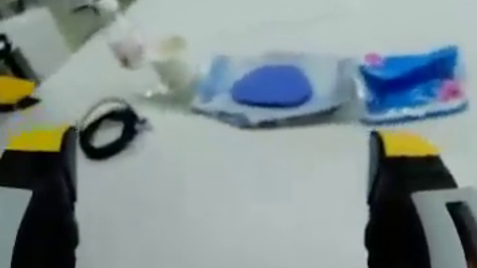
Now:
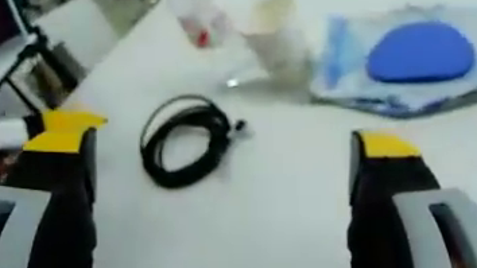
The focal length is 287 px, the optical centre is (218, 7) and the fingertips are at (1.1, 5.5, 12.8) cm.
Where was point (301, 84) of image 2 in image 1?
[188, 98]
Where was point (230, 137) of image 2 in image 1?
[136, 129]
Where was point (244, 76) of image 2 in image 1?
[154, 89]
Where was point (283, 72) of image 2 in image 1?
[177, 89]
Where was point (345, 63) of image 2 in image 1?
[219, 87]
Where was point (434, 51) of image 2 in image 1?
[280, 86]
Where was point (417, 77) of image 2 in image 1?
[264, 102]
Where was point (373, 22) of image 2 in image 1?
[248, 61]
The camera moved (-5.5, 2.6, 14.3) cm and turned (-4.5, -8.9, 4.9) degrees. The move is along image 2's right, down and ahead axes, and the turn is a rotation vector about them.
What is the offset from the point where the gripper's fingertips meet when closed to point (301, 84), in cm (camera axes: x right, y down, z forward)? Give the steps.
In image 1: (188, 98)
Lens distortion: too large to triangulate
Estimated depth: about 28.8 cm
Right of the camera: about 8.7 cm
Down from the camera: about 8.2 cm
Offset = (right, down, depth) - fingertips = (8.7, 8.2, 28.8) - (1.1, 5.5, 12.8) = (7.6, 2.7, 16.0) cm
Between the fingers? no
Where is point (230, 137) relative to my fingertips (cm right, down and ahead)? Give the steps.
In image 1: (136, 129)
Lens distortion: too large to triangulate
Estimated depth: about 25.8 cm
Right of the camera: about 1.2 cm
Down from the camera: about 12.7 cm
Offset = (right, down, depth) - fingertips = (1.2, 12.7, 25.8) - (1.1, 5.5, 12.8) = (0.1, 7.2, 13.0) cm
Between the fingers? no
